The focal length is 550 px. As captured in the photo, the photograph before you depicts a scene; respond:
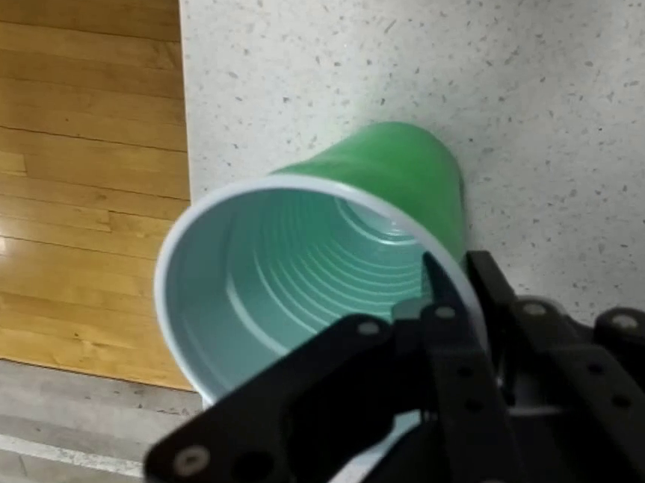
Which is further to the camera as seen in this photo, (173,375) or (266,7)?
(173,375)

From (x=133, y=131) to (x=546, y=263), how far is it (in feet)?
3.51

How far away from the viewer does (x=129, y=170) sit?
1.20 m

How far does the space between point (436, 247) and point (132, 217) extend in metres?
1.21

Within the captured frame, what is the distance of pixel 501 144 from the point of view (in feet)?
0.74

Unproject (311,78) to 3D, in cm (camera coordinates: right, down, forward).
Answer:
(-0.5, -6.9, 23.1)

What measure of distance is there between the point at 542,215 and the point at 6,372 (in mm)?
1644

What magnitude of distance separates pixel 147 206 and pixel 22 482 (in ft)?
3.54

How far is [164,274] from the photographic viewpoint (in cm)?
15.8

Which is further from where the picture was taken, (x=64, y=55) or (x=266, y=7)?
(x=64, y=55)

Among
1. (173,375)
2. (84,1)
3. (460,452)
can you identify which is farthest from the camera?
(173,375)

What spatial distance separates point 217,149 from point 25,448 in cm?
173.8

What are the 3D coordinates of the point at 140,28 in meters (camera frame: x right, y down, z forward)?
(-0.345, -0.407, 1.067)

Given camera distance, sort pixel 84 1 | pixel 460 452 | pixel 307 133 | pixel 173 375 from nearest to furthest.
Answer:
1. pixel 460 452
2. pixel 307 133
3. pixel 84 1
4. pixel 173 375

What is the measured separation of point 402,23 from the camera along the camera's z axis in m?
0.21

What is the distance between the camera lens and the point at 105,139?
3.884ft

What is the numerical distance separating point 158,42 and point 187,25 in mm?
926

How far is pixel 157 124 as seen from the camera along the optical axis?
3.759 ft

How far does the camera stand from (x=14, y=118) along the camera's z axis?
120.5cm

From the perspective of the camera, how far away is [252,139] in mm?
248

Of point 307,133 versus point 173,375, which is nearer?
point 307,133

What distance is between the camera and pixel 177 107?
1.12 metres

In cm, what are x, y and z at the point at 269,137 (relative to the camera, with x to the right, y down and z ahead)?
(-2.3, -4.6, 24.6)
